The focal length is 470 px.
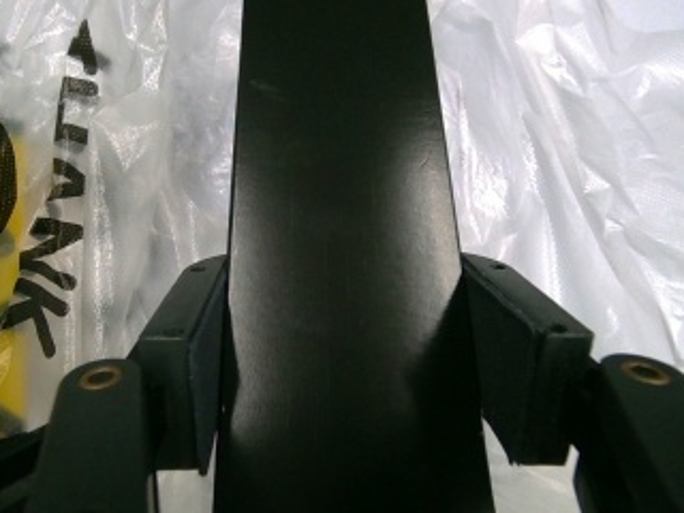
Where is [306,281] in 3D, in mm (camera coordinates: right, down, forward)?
(-7, 5, 85)

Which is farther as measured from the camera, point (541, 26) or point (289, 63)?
point (541, 26)

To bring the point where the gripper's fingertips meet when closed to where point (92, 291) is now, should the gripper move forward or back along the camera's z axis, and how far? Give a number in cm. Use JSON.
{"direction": "forward", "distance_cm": 3.7}

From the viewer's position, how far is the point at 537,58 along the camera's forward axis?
0.735 feet

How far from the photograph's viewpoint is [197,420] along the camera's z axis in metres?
0.069

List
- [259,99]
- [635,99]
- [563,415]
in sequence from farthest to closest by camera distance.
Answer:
[635,99], [259,99], [563,415]

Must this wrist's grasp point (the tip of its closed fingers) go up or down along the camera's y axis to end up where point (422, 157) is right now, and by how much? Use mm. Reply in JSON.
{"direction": "up", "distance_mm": 26}

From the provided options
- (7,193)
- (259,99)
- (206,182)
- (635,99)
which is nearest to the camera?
(259,99)

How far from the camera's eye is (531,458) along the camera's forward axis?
74 mm

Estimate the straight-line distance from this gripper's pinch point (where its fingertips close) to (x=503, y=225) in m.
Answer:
0.126

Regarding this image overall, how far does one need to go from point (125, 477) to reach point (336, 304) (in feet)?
0.149

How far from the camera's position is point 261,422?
0.078 m

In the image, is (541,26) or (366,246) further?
(541,26)

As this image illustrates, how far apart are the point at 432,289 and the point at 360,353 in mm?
18

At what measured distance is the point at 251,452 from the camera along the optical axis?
0.077 metres

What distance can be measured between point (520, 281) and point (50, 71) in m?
0.175

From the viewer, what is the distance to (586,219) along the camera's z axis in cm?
19.6

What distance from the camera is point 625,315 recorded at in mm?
182

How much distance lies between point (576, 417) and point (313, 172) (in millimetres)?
60

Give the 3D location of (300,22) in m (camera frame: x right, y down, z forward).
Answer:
(-0.009, -0.050, 0.099)

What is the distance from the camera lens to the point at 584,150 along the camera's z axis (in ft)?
0.667

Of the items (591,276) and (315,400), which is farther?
(591,276)

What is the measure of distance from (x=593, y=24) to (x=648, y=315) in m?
0.132

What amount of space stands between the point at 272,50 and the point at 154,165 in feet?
0.276

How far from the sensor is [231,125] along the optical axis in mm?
202

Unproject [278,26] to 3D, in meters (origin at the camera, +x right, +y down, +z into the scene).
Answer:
(-0.014, -0.049, 0.098)

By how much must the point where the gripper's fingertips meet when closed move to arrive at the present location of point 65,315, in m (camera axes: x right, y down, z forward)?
(-0.090, 0.013, 0.032)
